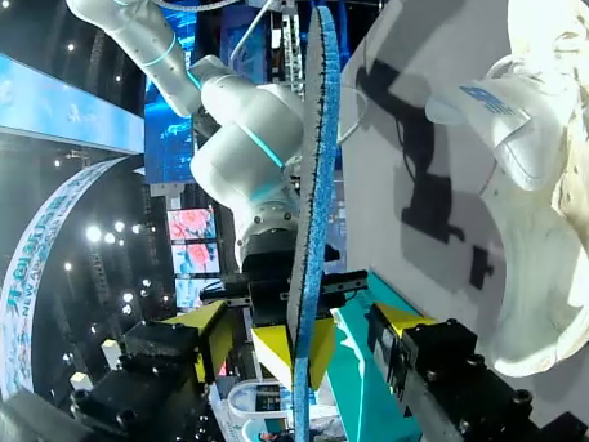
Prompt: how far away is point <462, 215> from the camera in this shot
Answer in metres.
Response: 0.313 metres

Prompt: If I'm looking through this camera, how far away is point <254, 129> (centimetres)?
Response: 36.0 centimetres

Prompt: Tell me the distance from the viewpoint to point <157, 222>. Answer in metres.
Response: 5.539 metres

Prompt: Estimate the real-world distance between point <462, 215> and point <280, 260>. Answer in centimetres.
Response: 25.3 centimetres

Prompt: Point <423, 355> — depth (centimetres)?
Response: 6.6 centimetres

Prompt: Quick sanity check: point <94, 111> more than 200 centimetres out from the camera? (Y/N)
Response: Y

